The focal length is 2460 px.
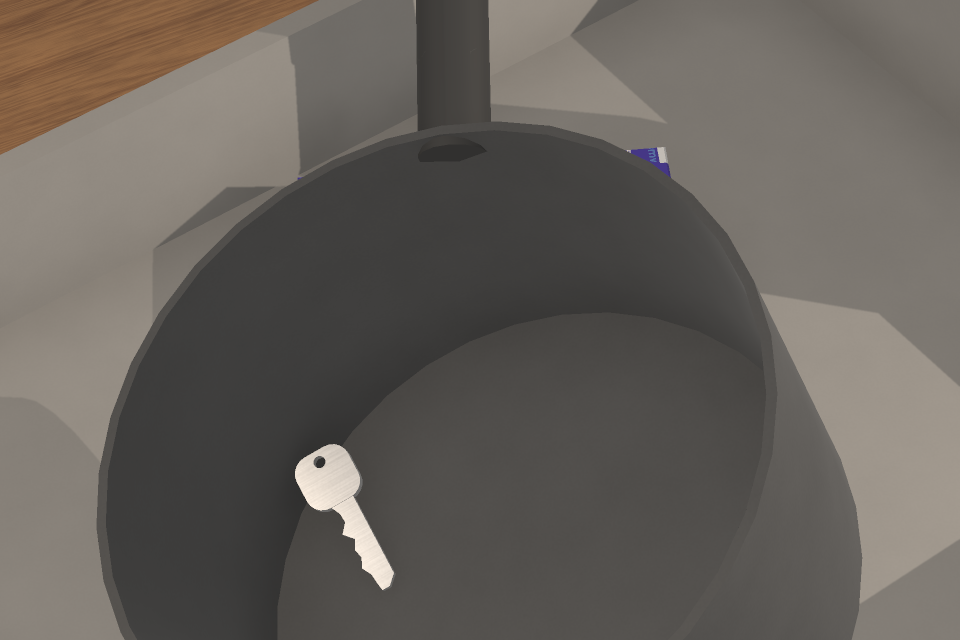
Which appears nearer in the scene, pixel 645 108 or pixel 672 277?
pixel 672 277

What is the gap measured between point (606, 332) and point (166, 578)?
0.17 metres

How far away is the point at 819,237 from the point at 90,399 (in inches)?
11.11

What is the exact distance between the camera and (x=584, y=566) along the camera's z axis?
76.5 cm

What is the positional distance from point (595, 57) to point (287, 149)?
0.458ft

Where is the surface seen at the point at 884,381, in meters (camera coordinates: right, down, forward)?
(0.147, 0.022, 0.894)

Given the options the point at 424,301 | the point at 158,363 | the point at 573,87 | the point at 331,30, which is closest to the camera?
the point at 158,363

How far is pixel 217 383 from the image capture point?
75.5 cm

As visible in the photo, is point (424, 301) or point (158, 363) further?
point (424, 301)

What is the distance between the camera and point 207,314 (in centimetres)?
73.9

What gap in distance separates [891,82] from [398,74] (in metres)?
0.20

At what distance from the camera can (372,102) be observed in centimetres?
97.3

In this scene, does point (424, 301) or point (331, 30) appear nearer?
point (424, 301)

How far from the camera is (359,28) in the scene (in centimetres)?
94.2

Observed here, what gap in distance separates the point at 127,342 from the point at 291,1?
3.821ft

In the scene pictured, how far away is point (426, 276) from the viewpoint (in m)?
0.78

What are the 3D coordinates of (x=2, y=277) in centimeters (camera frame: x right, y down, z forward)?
(-17.7, -1.6, 91.0)

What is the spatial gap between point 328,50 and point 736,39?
182 mm

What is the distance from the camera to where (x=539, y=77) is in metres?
1.01

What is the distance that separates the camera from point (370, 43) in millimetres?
951

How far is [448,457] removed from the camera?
0.80 metres

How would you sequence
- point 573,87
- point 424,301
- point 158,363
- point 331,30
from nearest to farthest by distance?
point 158,363, point 424,301, point 331,30, point 573,87

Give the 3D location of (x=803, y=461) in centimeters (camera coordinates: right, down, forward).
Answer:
(8.8, 3.8, 66.9)
